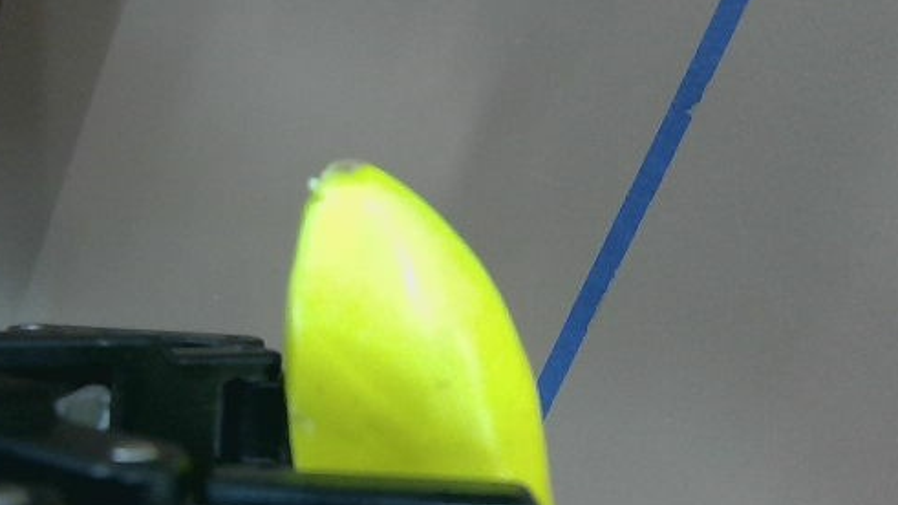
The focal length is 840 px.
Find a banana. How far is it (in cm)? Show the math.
Location: (410, 381)
Endpoints: (289, 417), (534, 384)
Apparent size = √((534 − 289)² + (417 − 384)²) = 247 px
Physical size ≈ 3.9 cm
Distance = focal length × physical size / apparent size = 840 × 3.9 / 247 = 13.3 cm
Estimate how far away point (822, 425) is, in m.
0.327
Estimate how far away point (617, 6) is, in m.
0.353
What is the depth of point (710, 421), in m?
0.344
